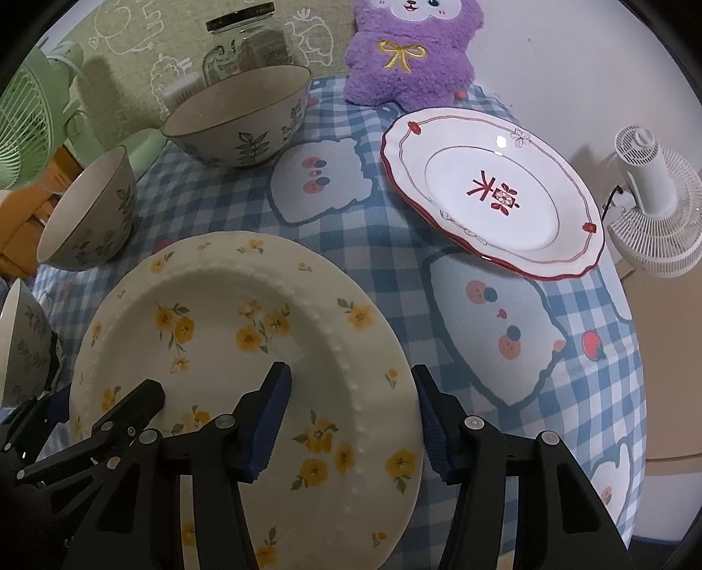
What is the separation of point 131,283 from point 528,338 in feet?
0.780

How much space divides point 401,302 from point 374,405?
6.7 centimetres

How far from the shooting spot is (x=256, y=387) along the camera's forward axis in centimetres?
12.2

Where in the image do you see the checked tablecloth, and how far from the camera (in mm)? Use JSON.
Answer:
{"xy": [395, 219], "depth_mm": 167}

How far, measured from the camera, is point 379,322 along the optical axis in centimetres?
10.8

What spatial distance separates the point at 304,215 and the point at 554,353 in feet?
0.606

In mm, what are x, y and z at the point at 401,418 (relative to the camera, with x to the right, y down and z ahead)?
(19, 43, 91)

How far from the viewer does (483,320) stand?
0.139m

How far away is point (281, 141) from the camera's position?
0.567 ft

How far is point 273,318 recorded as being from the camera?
125 millimetres

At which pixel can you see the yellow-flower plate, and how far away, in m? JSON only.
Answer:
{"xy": [246, 350], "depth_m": 0.129}

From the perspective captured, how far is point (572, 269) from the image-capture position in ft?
0.372

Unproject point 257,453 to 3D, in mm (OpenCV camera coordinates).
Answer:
(-27, 45, 67)

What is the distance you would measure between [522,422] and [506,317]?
0.202 feet

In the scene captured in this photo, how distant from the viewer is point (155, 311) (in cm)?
12.7

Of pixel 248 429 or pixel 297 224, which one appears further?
pixel 297 224

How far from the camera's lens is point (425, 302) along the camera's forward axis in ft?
0.477

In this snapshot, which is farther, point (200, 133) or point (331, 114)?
point (331, 114)

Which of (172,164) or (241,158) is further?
(172,164)
